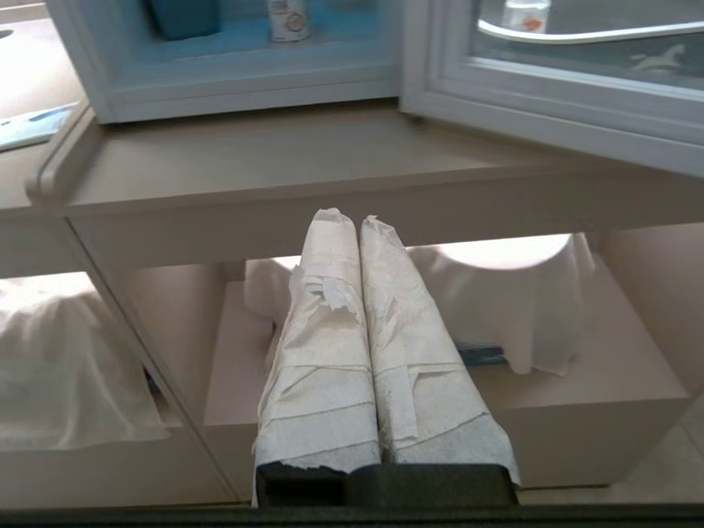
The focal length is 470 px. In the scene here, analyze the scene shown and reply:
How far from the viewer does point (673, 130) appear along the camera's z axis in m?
0.384

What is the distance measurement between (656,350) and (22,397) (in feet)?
3.681

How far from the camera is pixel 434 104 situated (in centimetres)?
47.2

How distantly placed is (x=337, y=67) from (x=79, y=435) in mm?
747

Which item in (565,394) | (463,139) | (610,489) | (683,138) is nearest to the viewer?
(683,138)

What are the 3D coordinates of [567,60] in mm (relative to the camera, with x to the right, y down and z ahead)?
(226, -215, 525)

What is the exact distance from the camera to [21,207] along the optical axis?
1.489 ft

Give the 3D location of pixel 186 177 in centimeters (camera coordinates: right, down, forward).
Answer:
(-16.8, -8.8, 47.5)

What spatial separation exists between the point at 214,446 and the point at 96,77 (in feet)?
2.131

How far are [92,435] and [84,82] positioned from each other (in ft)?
1.994

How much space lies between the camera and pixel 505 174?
1.525ft

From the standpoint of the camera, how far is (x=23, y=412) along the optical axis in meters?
0.808

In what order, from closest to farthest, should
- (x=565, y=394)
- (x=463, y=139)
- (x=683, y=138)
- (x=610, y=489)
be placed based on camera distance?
1. (x=683, y=138)
2. (x=463, y=139)
3. (x=565, y=394)
4. (x=610, y=489)

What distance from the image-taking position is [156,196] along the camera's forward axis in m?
0.456

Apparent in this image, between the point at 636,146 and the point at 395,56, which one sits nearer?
the point at 636,146

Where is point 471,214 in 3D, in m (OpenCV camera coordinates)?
(0.121, -0.051, 0.501)

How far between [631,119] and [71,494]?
117.7cm

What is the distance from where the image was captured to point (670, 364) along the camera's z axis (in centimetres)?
85.3

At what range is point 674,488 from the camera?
42.93 inches

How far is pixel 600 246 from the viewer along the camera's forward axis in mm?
1045

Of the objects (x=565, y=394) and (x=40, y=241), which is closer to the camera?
(x=40, y=241)

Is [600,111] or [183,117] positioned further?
[183,117]

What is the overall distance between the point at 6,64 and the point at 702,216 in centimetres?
101.0
